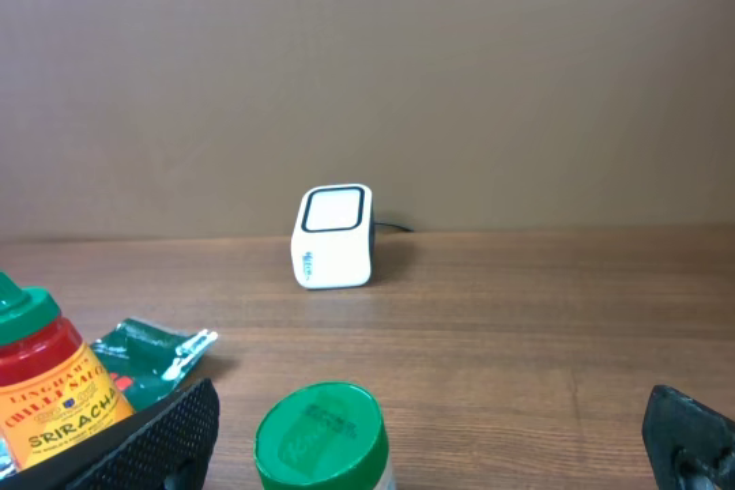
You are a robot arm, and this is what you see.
Input: Determine whether the gripper is lined up with the green ribbed lid near (321, 448) to a tolerance of 0.05 m. (Y/N)
Output: N
Input: How far apart are the fingertips and the bottle near (61, 399)?
Output: The straight-line distance between the gripper tips and the bottle near (61, 399) is 0.254 m.
Input: Need depth of the green ribbed lid near (321, 448) from the camera.
Output: Seen from the camera, the green ribbed lid near (321, 448) lies at a depth of 0.213 m.
